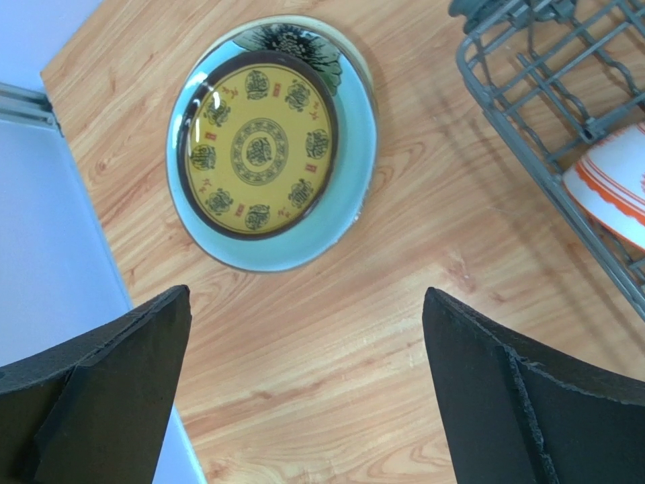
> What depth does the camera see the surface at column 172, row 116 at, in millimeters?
386 mm.
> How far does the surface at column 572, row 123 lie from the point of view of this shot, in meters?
0.290 m.
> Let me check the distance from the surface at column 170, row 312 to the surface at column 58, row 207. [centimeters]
48.8 cm.
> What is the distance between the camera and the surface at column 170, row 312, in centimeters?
12.5 cm.
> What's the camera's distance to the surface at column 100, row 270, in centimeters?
52.6 cm.
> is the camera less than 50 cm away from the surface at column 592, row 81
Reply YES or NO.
YES.
